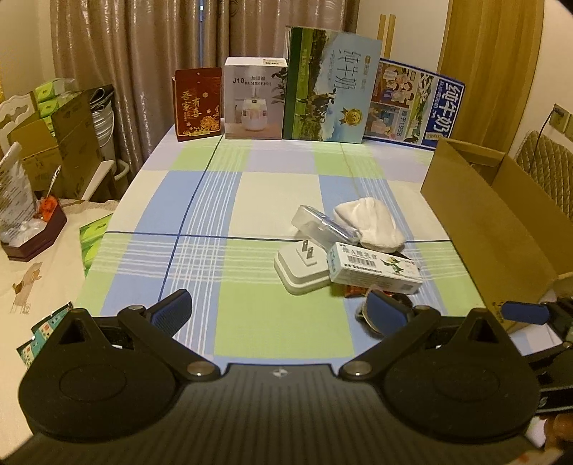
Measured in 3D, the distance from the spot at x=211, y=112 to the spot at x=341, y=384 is 61.4 cm.
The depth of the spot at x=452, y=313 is 29.3 cm.
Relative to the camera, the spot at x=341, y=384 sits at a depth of 5.4 cm.
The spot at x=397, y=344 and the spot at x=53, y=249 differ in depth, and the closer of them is the spot at x=397, y=344.
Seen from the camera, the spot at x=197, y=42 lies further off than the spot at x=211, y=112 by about 55.0 cm.
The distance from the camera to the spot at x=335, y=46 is 45.9 cm.
